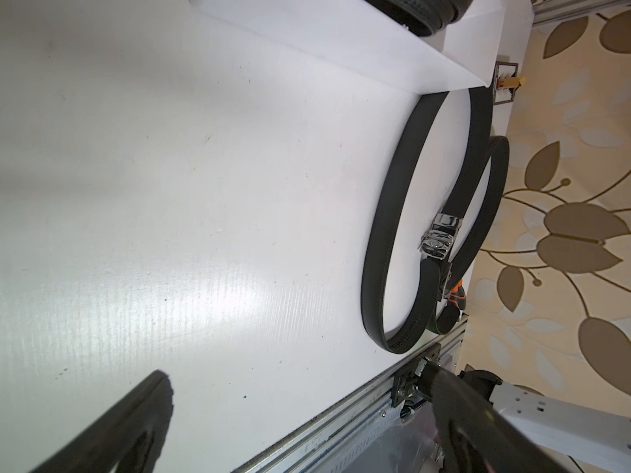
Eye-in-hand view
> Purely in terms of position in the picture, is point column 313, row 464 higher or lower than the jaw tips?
Lower
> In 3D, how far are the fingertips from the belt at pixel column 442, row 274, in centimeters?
About 42.4 centimeters
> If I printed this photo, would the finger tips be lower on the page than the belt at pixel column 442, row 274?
Yes
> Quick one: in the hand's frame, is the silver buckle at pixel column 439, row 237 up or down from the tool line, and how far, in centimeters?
11.2 centimeters down
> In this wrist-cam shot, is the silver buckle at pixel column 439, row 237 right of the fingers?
Yes
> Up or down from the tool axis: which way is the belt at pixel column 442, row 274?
Down
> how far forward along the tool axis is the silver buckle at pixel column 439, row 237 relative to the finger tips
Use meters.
About 0.326 meters
